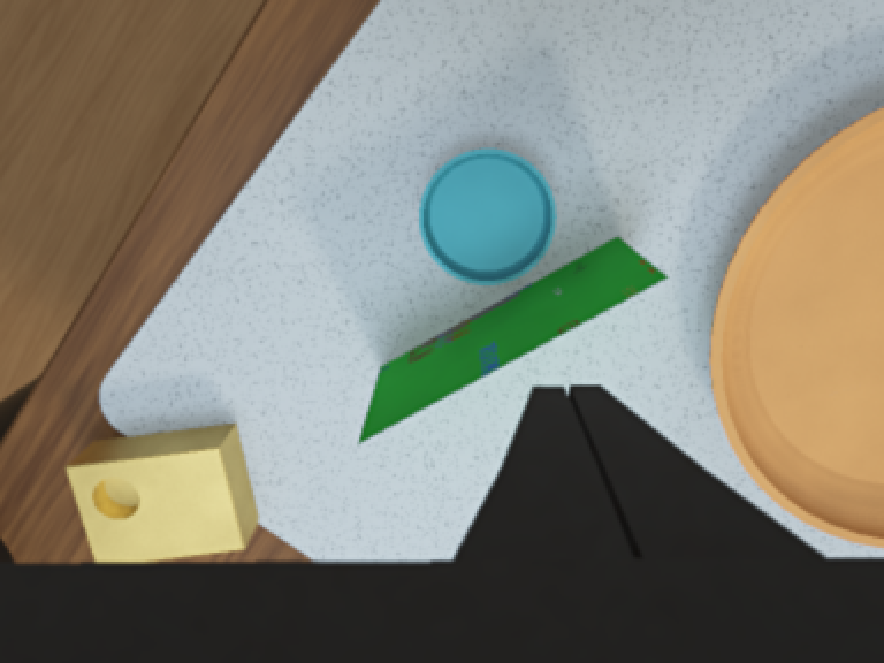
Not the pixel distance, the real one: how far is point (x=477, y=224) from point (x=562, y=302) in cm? ~5.0 cm.
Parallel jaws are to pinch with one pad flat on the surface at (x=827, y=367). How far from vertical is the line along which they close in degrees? ~0°.
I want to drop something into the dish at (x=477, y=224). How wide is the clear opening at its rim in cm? ~4.7 cm.
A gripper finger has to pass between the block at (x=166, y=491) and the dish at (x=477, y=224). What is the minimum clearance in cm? ~10.8 cm.
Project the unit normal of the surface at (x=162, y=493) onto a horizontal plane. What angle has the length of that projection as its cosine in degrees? ~90°.
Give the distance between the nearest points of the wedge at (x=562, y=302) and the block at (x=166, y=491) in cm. ~6.4 cm.
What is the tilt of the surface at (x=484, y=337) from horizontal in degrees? ~90°.
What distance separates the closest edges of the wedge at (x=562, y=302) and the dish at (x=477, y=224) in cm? ~0.7 cm.
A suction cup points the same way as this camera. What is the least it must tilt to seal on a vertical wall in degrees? ~71°.
